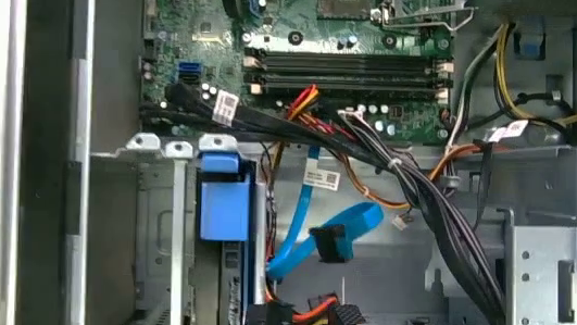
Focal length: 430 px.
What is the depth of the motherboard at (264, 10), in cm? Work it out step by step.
Physical size ≈ 24.3 cm
Edges: (146, 6), (460, 19)
Apparent size = sqrt((460 - 146)^2 + (19 - 6)^2) = 314 px
Depth = focal length * physical size / apparent size = 430 * 24.3 / 314 = 33.3 cm
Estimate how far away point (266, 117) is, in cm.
26.4
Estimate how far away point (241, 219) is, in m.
0.198
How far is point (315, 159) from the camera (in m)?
0.296
